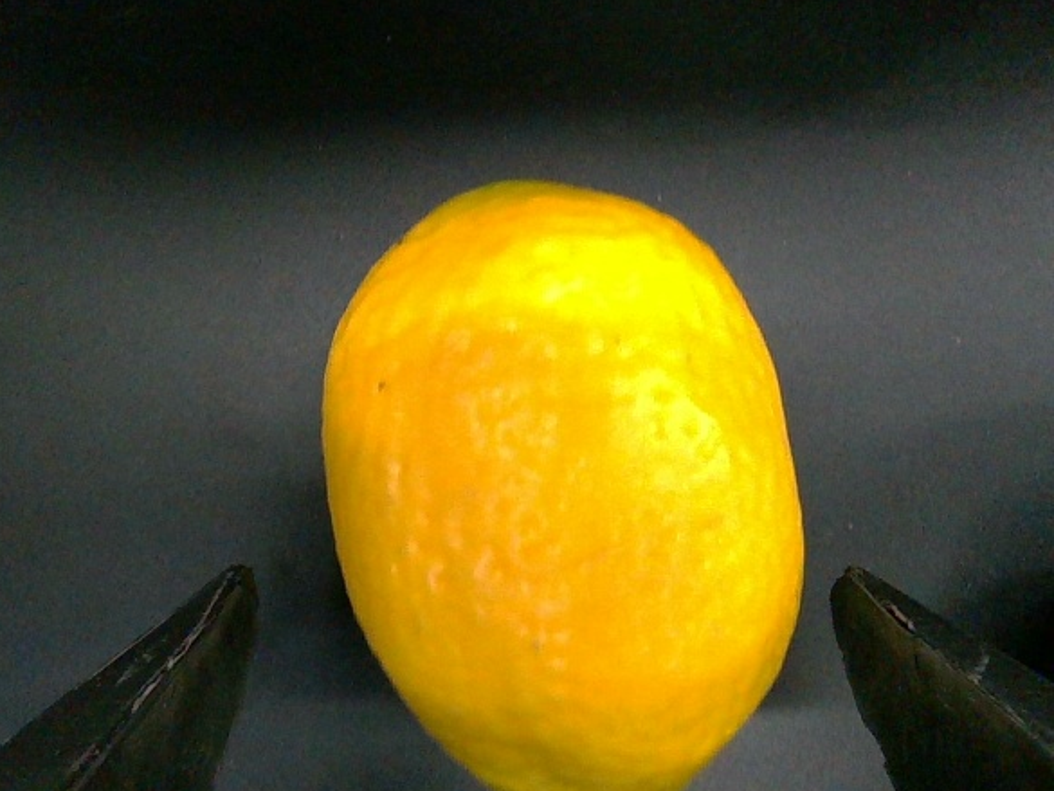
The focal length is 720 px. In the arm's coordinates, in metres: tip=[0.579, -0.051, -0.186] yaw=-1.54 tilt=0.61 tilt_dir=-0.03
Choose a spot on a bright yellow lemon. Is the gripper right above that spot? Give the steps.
Bright yellow lemon: pixel (563, 500)
Going straight down, the gripper lands at: (533, 594)
Error right in the picture ≈ -0.002 m
Error up in the picture ≈ 0.013 m
Picture right, in the arm's axes = (cos(yaw), sin(yaw)) = (cos(-1.54), sin(-1.54)) = (0.031, -1.000)
Picture up, in the arm's axes = (-sin(yaw), cos(yaw)) = (1.000, 0.031)
Move = error right × picture right + error up × picture up = -0.002 × (0.031, -1.000) + 0.013 × (1.000, 0.031) = (0.013, 0.002) m
Goal = tip + move = (0.579, -0.051) + (0.013, 0.002) = (0.592, -0.049) m
Distance to move = √(0.013² + 0.002²) = 0.013 m
Lined up (within 0.02 m)? 0.013 < 0.02, so yes
